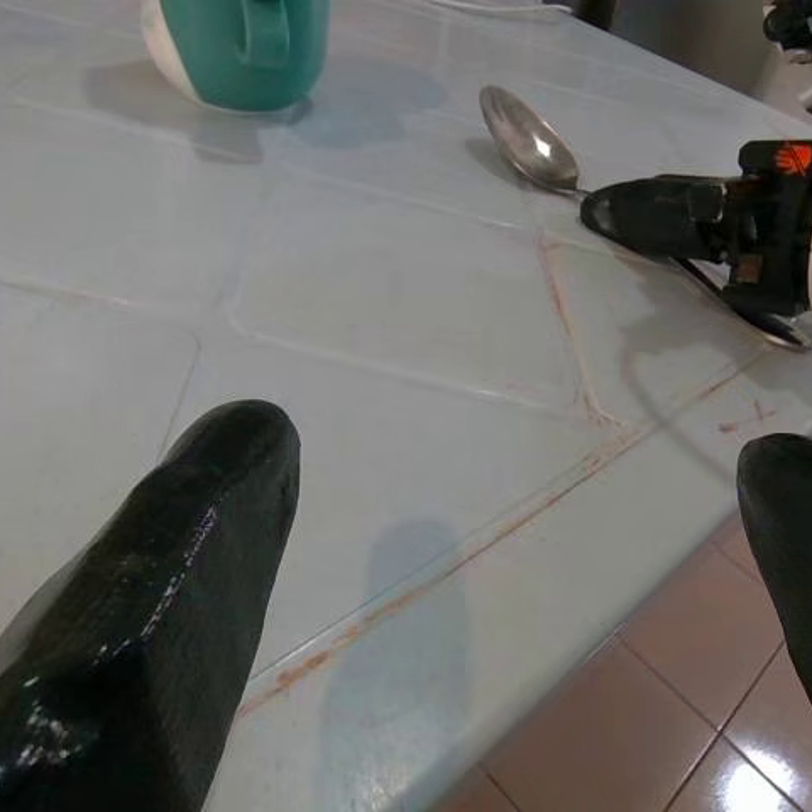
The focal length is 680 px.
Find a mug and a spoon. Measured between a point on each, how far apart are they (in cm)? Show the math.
Mug: at (241, 46), depth ≈ 26.4 cm
Spoon: at (528, 141), depth ≈ 31.1 cm
Gap in the image plane ≈ 11.8 cm
Depth gap = 31.1 − 26.4 = 4.7 cm
Distance = √(gap in the image plane² + depth gap²) = √(11.8² + 4.7²) = 12.7 cm
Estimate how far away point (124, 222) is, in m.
0.22
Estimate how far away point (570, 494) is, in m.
0.18
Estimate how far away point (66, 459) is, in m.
0.15
